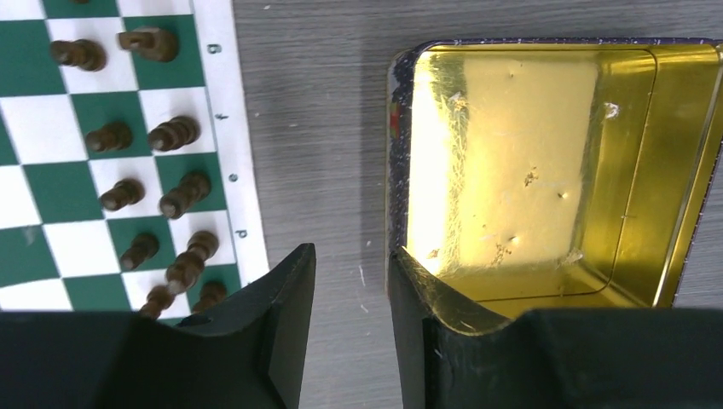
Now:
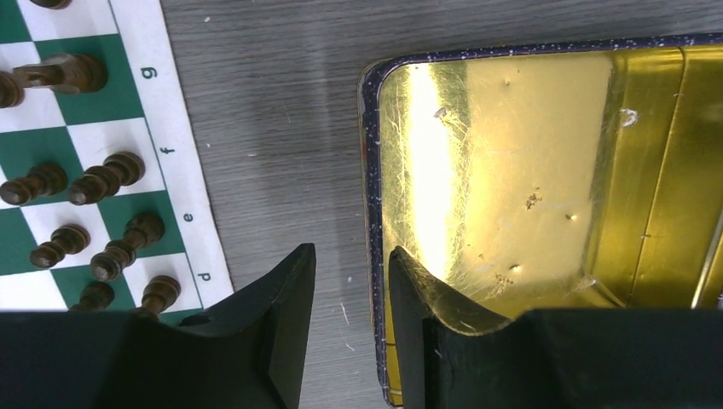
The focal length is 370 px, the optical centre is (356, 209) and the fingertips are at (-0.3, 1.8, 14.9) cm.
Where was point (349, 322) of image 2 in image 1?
[366, 284]
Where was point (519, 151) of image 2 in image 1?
[520, 134]
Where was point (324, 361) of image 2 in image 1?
[340, 321]
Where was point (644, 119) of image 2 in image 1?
[624, 113]
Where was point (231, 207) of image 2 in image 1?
[271, 171]
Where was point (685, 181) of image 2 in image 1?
[657, 168]
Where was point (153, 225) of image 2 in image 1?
[202, 183]
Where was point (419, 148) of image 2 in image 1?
[436, 126]
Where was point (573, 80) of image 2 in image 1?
[566, 75]
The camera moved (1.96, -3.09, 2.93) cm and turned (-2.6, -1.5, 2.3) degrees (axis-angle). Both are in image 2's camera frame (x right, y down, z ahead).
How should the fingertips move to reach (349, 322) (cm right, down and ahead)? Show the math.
In image 1: (366, 284)
Lens distortion: small
Without the rotation = (366, 284) rotated by (2.6, 1.5, -2.3) degrees = (378, 266)
Disparity in y = 266 - 322 = -56 px
Pixels from centre = 266 - 209 = 57 px
Depth = (focal length × move down - pixels from centre × move ahead) / disparity = (370 × (-3.09) - 57 × 2.93) / (-56) = (-1143.3 - 167.01) / (-56) = -1310.31 / (-56) = 23.4 cm
Right of the camera = (x - centre x) × depth / focal length = (349 - 356) × 23.4 / 370 = -0.4 cm
Down from the camera = (y - centre y) × depth / focal length = (322 - 209) × 23.4 / 370 = 7.1 cm
From the fingertips = (right, down, depth) - fingertips = (-0.4, 7.1, 23.4) - (-0.3, 1.8, 14.9) = (-0.1, 5.3, 8.5) cm
Would the fingertips close on that exact spot? no
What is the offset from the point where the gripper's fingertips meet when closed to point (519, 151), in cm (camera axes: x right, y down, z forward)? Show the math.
In image 1: (520, 134)
Lens distortion: small
Without the rotation = (520, 134) rotated by (2.6, 1.5, -2.3) degrees = (530, 108)
Disparity in y = 108 - 151 = -43 px
Pixels from centre = 108 - 209 = -101 px
Depth = (focal length × move down - pixels from centre × move ahead) / disparity = (370 × (-3.09) - (-101) × 2.93) / (-43) = (-1143.3 - (-295.93)) / (-43) = -847.37 / (-43) = 19.7 cm
Right of the camera = (x - centre x) × depth / focal length = (519 - 356) × 19.7 / 370 = 8.7 cm
Down from the camera = (y - centre y) × depth / focal length = (151 - 209) × 19.7 / 370 = -3.1 cm
From the fingertips = (right, down, depth) - fingertips = (8.7, -3.1, 19.7) - (-0.3, 1.8, 14.9) = (9.0, -4.9, 4.8) cm
Would the fingertips close on that exact spot? no
